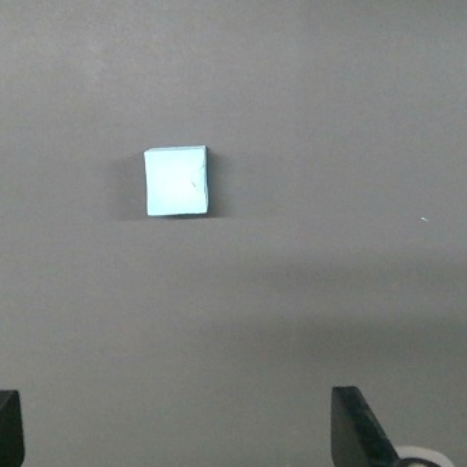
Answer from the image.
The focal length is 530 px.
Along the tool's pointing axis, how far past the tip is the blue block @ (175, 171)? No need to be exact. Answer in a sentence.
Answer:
In the pointing direction, the distance still to close between the jaws and the blue block @ (175, 171) is 0.35 metres.
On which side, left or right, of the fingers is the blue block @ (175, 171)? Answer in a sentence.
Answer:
In the photo, the blue block @ (175, 171) is found to the left of the gripper.
